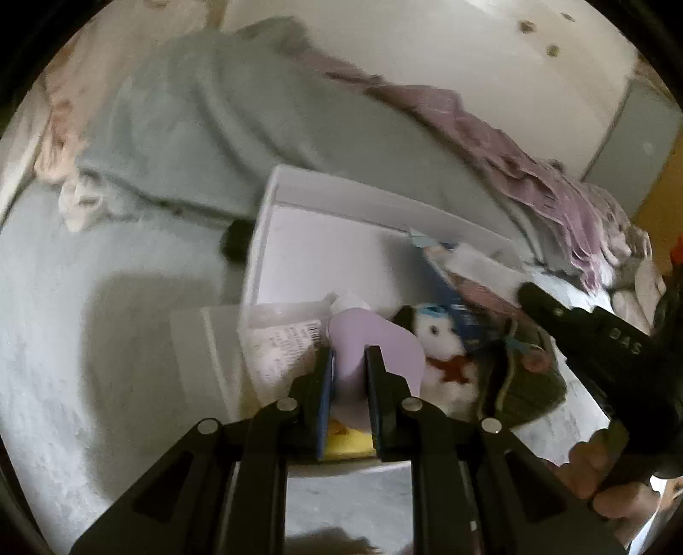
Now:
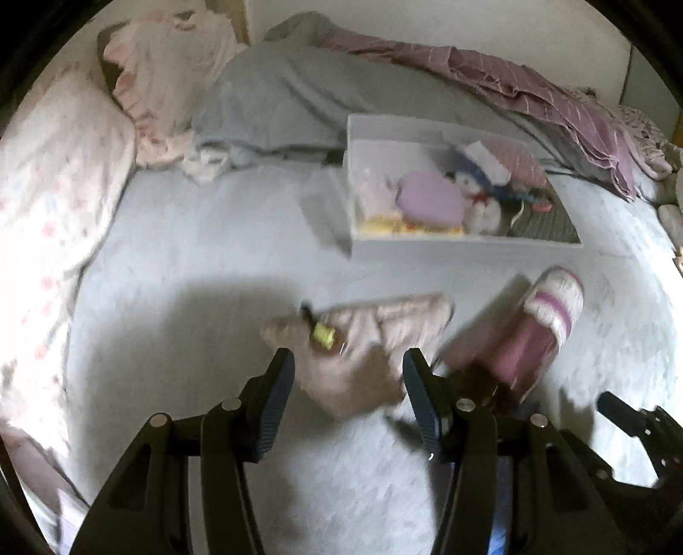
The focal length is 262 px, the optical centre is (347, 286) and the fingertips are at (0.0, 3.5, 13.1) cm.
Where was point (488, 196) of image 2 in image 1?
[469, 361]
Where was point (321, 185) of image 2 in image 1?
[207, 281]
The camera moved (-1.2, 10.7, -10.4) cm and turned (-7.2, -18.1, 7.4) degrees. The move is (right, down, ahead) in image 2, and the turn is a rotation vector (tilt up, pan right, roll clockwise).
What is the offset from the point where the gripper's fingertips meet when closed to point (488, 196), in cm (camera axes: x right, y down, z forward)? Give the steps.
Same point in image 1: (469, 361)
Lens distortion: too large to triangulate
Depth by eye ≈ 23.1 cm
Right of the camera ≈ 14.6 cm
Down from the camera ≈ -9.3 cm
From the fingertips = (right, down, depth) − fingertips = (14.6, -9.3, 23.1) − (0.0, 3.5, 13.1) = (14.6, -12.8, 10.0) cm
Would closing now pinch that exact spot? no
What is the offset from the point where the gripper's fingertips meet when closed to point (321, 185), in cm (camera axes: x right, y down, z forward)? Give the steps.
Same point in image 1: (207, 281)
Lens distortion: too large to triangulate
Depth by eye ≈ 30.3 cm
Right of the camera ≈ -3.1 cm
Down from the camera ≈ -12.4 cm
From the fingertips = (right, down, depth) − fingertips = (-3.1, -12.4, 30.3) − (0.0, 3.5, 13.1) = (-3.1, -15.9, 17.2) cm
Would closing now pinch that exact spot? no
